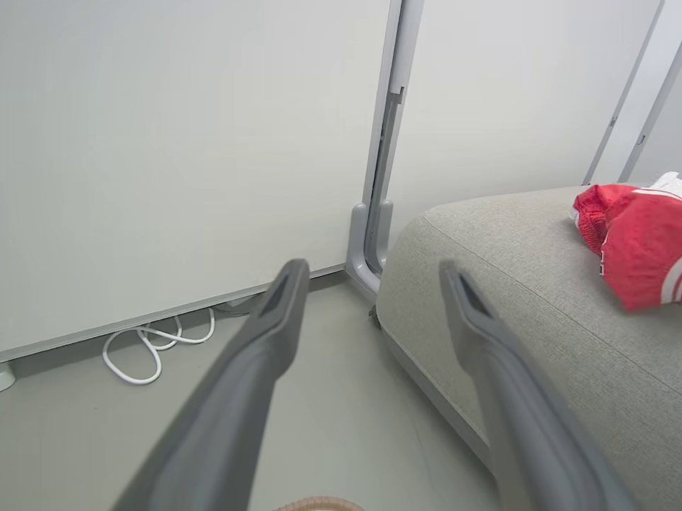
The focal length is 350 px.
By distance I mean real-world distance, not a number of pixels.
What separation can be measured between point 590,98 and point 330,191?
979 millimetres

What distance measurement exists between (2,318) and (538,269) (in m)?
0.77

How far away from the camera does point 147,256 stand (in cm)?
62.3

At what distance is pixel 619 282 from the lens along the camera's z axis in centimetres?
32.5

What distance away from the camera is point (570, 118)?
3.413 feet

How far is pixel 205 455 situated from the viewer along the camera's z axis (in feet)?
0.19

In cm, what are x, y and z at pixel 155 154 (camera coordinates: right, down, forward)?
(-27.7, -15.3, 55.0)

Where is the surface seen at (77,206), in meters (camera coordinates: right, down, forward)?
(-0.378, -0.071, 0.536)

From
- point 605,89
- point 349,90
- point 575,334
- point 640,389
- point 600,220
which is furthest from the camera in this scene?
point 605,89

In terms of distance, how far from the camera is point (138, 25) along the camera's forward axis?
1.508 feet

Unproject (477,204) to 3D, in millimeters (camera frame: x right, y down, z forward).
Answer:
(233, -87, 567)

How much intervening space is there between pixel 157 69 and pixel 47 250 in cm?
30.8

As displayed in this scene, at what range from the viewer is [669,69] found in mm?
967

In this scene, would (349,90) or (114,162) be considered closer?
(114,162)

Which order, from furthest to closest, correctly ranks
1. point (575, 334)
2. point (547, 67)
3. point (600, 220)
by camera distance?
point (547, 67)
point (600, 220)
point (575, 334)

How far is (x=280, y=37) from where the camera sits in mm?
546

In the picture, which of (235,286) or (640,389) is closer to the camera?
(640,389)

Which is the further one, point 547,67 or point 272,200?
point 547,67

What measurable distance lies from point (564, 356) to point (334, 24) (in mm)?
602

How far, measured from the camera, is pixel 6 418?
572mm

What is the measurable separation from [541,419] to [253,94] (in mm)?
618

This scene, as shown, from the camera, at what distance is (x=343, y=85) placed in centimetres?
63.7

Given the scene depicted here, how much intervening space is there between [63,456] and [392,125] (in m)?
0.79
